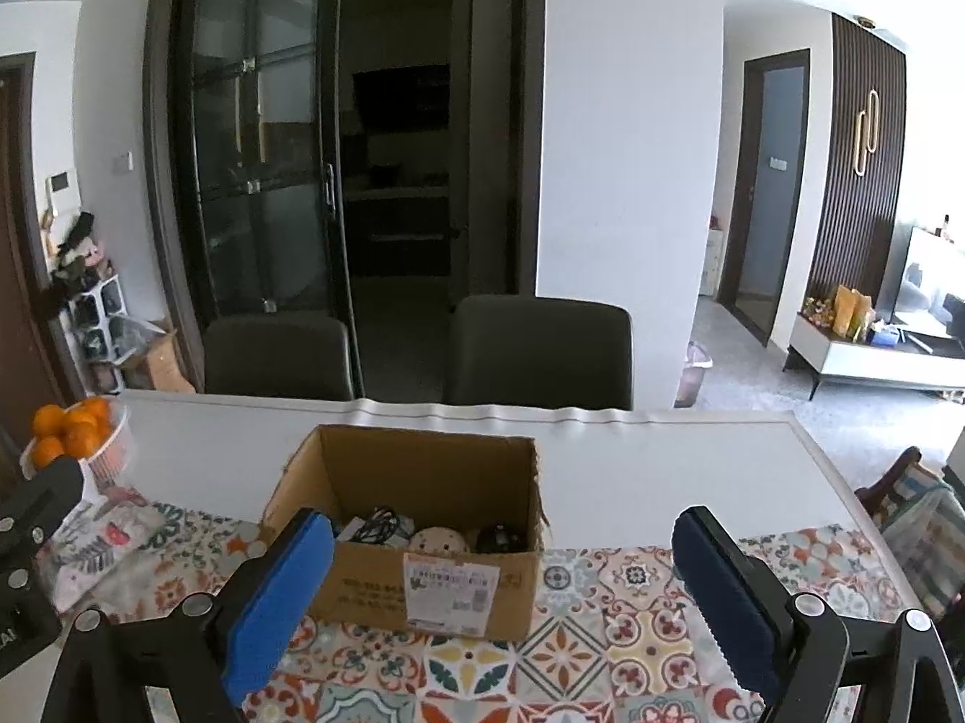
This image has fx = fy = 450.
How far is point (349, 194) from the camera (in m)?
3.11
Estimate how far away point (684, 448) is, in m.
0.67
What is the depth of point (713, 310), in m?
3.36
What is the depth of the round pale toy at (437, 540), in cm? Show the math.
True span: about 6.1 cm
Edges: (409, 540), (465, 540)
Span in pixels = 465 - 409 = 56 px
Depth = focal length * true span / span in pixels = 450 * 6.1 / 56 = 49.0 cm
